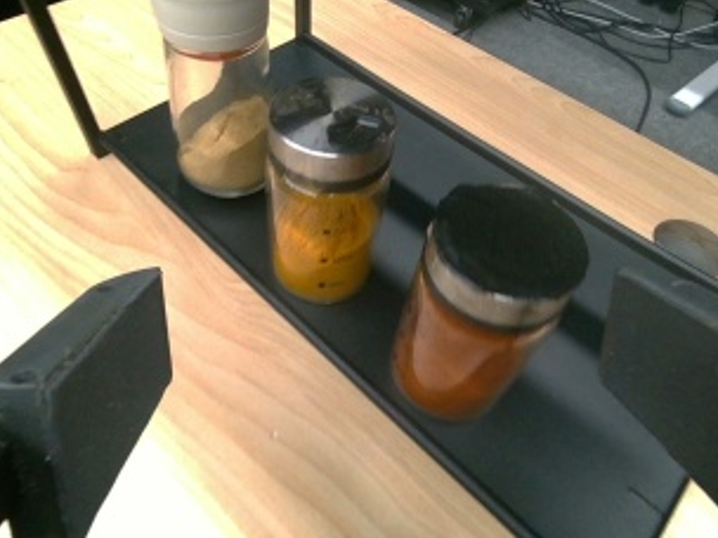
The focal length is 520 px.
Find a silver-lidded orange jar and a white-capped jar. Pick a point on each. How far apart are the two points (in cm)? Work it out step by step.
Silver-lidded orange jar: pixel (324, 197), depth ≈ 23.7 cm
White-capped jar: pixel (216, 79), depth ≈ 28.4 cm
Offset in the image plane ≈ 9.4 cm
Depth offset = 28.4 − 23.7 = 4.7 cm
Straight-line distance = √(offset in the image plane² + depth offset²) = √(9.4² + 4.7²) = 10.5 cm
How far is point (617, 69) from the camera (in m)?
2.013
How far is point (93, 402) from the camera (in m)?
0.069
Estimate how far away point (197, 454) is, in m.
0.255
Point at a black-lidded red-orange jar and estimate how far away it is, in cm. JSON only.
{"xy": [482, 315], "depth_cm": 19.0}
